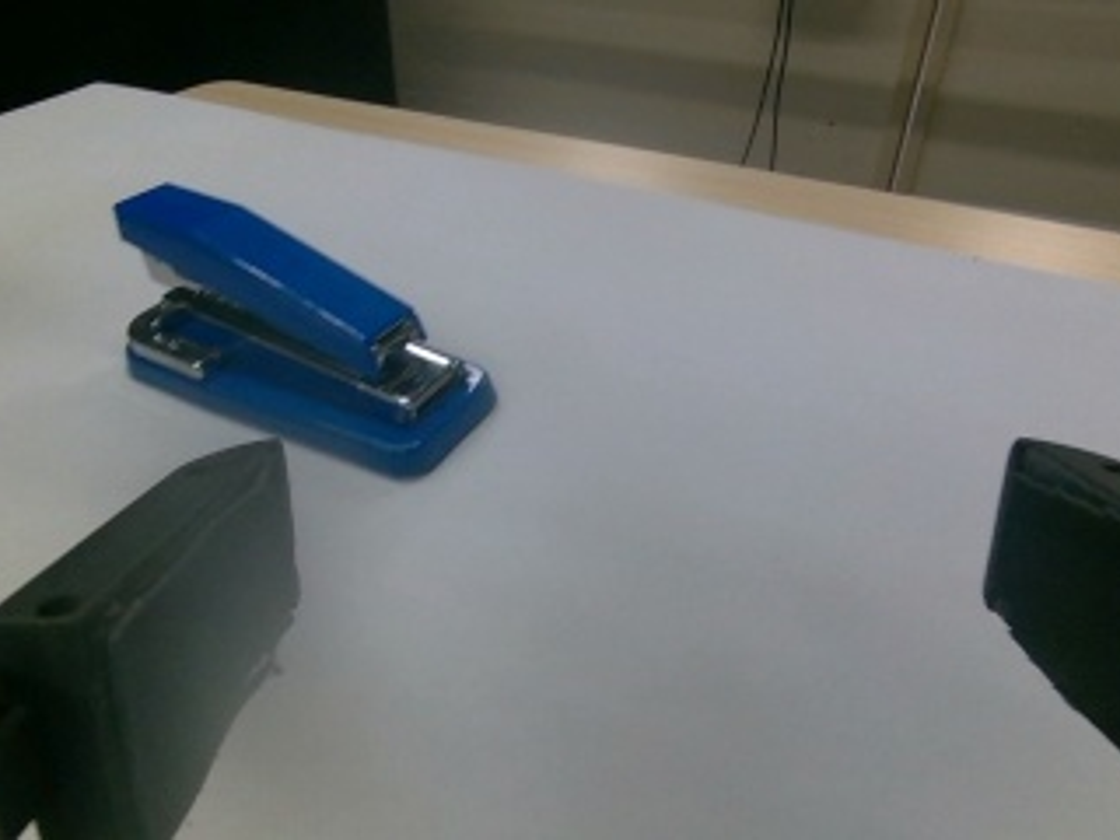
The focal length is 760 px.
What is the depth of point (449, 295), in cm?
30.7
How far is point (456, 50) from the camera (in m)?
1.547
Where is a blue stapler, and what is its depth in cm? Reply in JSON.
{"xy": [274, 341], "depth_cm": 24.1}
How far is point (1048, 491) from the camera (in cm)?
8.1
